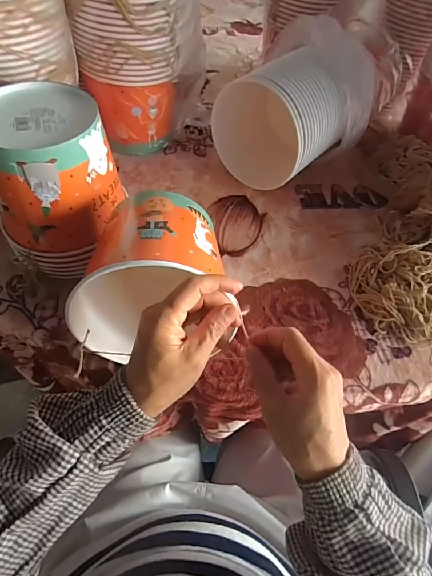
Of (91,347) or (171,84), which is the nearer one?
(91,347)

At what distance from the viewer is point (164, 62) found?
51.7cm

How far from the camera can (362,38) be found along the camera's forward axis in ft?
2.046

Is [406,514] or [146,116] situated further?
[146,116]

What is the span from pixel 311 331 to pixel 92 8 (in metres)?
0.491

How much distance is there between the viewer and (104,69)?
19.89 inches

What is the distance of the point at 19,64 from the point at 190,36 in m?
0.244

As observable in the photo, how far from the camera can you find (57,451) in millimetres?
264

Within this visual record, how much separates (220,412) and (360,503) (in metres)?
0.201

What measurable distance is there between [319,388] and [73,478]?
7.57 inches

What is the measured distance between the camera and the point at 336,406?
27.8 cm

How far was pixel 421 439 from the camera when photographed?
0.724 metres

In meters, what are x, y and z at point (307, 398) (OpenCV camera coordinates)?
(0.068, 0.083, 0.269)

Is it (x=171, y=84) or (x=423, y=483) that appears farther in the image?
(x=423, y=483)

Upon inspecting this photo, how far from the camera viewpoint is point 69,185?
0.380 meters

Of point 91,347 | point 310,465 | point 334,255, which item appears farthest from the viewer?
point 334,255

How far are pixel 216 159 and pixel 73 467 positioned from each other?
53.2 cm

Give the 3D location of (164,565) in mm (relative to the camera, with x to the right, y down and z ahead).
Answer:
(-47, 255, 331)

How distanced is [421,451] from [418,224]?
452 mm

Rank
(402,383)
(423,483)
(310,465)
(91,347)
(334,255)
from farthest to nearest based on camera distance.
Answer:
1. (423,483)
2. (334,255)
3. (402,383)
4. (91,347)
5. (310,465)

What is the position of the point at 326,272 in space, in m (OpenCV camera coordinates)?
(0.157, -0.022, 0.513)

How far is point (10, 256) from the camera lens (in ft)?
1.523

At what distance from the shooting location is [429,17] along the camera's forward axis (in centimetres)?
61.1
